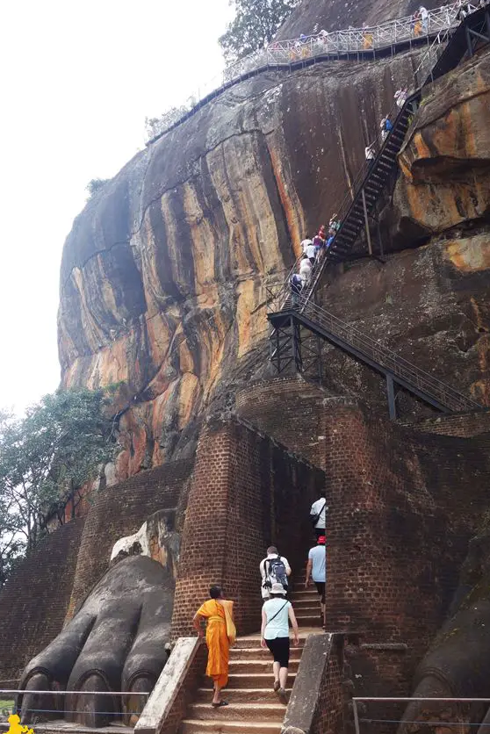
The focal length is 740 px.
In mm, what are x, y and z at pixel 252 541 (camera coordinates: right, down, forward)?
(103, 2398, 10166)

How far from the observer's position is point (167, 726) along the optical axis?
25.2ft

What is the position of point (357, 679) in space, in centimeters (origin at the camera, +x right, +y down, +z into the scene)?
(123, 341, 805)

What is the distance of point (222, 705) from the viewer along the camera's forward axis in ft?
26.1

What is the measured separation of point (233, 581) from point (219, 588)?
46.2 inches

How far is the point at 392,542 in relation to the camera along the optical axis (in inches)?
351

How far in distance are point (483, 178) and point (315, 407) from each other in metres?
7.89

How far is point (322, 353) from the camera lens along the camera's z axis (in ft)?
67.6

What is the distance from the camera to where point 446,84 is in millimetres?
18837

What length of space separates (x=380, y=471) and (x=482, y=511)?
1.89 m

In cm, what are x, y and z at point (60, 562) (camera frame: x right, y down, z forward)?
(-474, 501, 1894)

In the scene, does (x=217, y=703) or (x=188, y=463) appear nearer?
(x=217, y=703)

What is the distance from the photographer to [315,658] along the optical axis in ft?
25.2

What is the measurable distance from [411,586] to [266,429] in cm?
750

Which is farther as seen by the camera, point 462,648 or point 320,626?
point 320,626

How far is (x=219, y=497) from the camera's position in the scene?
32.6ft

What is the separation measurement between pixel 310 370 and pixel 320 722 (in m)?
13.3

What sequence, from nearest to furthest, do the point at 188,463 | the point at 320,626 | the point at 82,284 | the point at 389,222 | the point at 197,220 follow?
the point at 320,626
the point at 188,463
the point at 389,222
the point at 197,220
the point at 82,284

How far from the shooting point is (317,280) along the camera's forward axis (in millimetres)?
20797

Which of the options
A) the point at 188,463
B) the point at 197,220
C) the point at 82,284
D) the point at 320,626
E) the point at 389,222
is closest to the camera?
the point at 320,626

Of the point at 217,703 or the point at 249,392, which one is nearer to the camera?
the point at 217,703

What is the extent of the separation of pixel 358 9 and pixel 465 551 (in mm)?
25727

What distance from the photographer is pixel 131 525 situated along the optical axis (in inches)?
620
